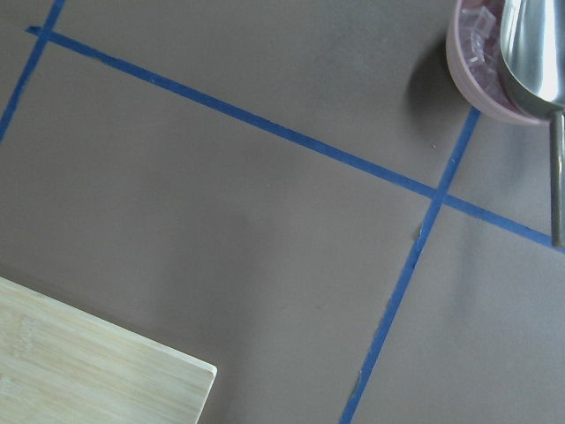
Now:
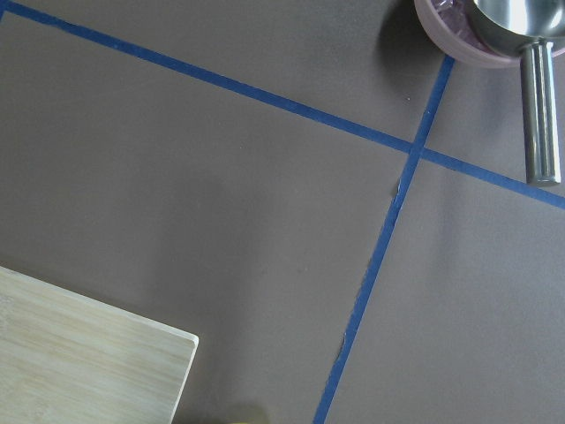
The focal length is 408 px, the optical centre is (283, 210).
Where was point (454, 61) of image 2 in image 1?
[480, 113]
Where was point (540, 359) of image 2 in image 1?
[551, 407]
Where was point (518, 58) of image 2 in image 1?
[547, 122]
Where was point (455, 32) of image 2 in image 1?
[483, 87]
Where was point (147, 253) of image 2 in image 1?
[172, 283]
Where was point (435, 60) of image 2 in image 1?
[462, 111]
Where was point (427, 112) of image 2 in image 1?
[451, 160]
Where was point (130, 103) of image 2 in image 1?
[163, 136]
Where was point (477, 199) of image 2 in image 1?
[496, 246]
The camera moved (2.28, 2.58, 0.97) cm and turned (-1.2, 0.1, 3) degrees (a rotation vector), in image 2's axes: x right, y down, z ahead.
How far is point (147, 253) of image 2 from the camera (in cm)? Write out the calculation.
Match in image 1: (172, 283)
Lens distortion: small
With the camera's turn undone = (172, 283) rotated by (1.2, -0.1, -3) degrees = (175, 280)
Parallax in x = 175 - 147 = 28 px
Pixels from centre = 175 - 283 = -108 px
Depth = (focal length * move right - pixels from centre * move ahead) / parallax = (408 * 2.28 - (-108) * 0.97) / 28 = (930.24 - (-104.76)) / 28 = 1035 / 28 = 37.0 cm
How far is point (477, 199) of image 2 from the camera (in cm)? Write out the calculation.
Match in image 1: (496, 246)
Lens distortion: small
With the camera's turn undone = (496, 246) rotated by (1.2, -0.1, -3) degrees = (496, 226)
Parallax in y = 226 - 199 = 27 px
Pixels from centre = 226 - 210 = 16 px
Depth = (focal length * move down - pixels from centre * move ahead) / parallax = (408 * 2.58 - 16 * 0.97) / 27 = (1052.64 - 15.52) / 27 = 1037.12 / 27 = 38.4 cm
